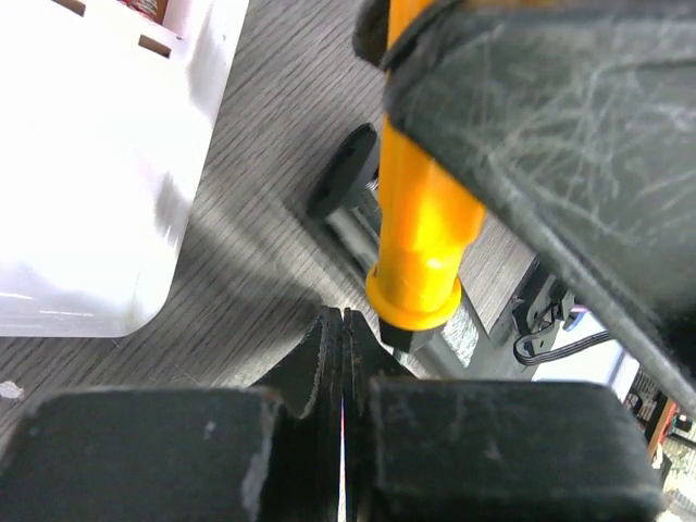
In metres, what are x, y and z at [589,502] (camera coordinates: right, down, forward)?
(0.017, 0.017, 0.030)

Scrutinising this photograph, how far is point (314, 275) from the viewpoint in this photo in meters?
0.145

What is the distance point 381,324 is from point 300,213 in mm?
56

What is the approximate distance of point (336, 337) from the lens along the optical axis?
11.7 cm

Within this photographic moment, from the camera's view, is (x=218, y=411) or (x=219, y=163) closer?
(x=218, y=411)

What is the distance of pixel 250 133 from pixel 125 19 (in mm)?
46

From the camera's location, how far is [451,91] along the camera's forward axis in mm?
41

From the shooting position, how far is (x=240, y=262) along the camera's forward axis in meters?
0.123

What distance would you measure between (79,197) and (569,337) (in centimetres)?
41.5

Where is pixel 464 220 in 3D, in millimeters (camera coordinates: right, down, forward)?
(16, -6, 60)

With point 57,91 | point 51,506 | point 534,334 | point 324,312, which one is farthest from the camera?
point 534,334

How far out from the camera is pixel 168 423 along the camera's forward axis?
3.3 cm

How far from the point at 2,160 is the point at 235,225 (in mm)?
58

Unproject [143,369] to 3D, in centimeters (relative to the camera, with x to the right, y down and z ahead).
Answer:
(-5.4, 2.7, 11.0)

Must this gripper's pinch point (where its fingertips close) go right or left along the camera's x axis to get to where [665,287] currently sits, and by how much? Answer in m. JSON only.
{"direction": "right", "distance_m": 0.052}

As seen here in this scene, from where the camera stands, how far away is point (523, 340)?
0.954 ft

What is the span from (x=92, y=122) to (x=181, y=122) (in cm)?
1.5

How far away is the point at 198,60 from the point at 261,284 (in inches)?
2.65

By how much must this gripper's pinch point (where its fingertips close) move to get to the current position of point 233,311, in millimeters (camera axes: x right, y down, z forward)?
(-31, -4, -24)

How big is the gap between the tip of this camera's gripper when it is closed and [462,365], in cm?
9.2

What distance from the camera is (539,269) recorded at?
285 millimetres

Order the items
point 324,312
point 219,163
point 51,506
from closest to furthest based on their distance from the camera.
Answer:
point 51,506 → point 219,163 → point 324,312

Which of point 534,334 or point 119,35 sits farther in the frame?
point 534,334

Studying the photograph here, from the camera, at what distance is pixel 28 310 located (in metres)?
0.073

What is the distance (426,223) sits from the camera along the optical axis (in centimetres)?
6.1

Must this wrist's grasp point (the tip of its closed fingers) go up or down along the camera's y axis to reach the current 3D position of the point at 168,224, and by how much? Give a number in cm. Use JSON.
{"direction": "up", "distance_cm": 2.6}

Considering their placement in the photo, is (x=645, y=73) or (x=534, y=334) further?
(x=534, y=334)
